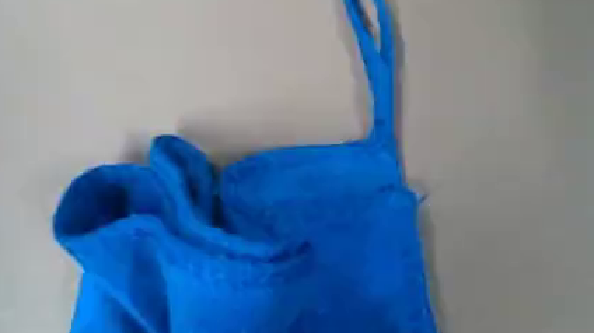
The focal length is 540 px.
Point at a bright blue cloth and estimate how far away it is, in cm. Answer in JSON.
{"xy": [261, 281], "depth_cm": 13.5}
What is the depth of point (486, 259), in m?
0.145
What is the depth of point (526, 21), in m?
0.139
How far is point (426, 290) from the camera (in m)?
0.148
